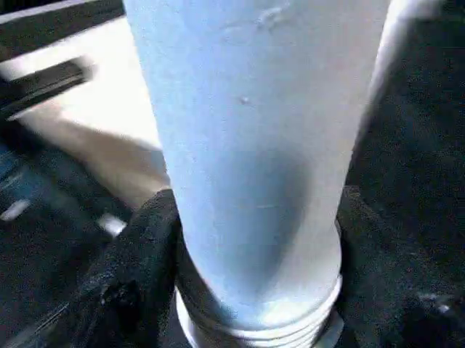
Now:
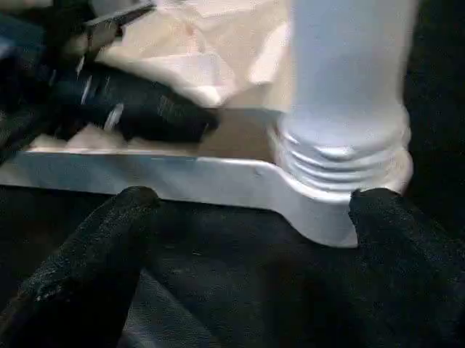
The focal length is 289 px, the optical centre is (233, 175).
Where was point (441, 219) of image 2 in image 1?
out of view
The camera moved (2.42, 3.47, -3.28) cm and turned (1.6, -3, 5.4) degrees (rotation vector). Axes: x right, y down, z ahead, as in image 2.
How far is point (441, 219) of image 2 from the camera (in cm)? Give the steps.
Same point in image 1: out of view, so can't triangulate
Depth by eye: about 16.2 cm
